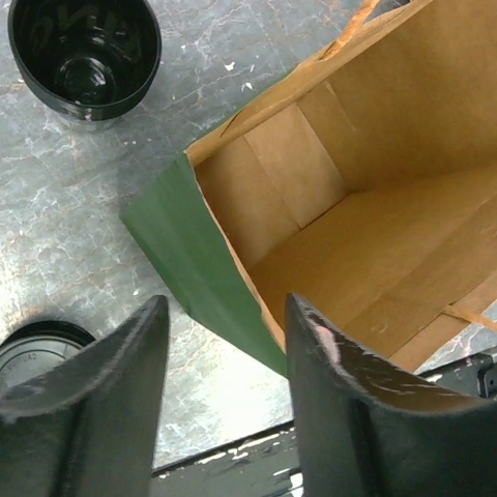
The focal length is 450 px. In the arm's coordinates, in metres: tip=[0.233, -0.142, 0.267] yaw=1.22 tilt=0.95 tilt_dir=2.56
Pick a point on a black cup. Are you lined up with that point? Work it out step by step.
Black cup: pixel (85, 41)
Spot straight below the gripper: (138, 280)
Offset right in the picture ≈ -0.044 m
Offset up in the picture ≈ 0.185 m
Picture right, in the arm's axes = (cos(yaw), sin(yaw)) = (cos(1.22), sin(1.22)) = (0.344, 0.939)
Picture up, in the arm's axes = (-sin(yaw), cos(yaw)) = (-0.939, 0.344)
Move = offset right × picture right + offset up × picture up = -0.044 × (0.344, 0.939) + 0.185 × (-0.939, 0.344) = (-0.189, 0.022) m
New position = tip + move = (0.233, -0.142) + (-0.189, 0.022) = (0.044, -0.120) m
Length of the move = √((-0.189)² + 0.022²) = 0.190 m
Lined up (within 0.02 m)? 0.190 ≥ 0.02, so no
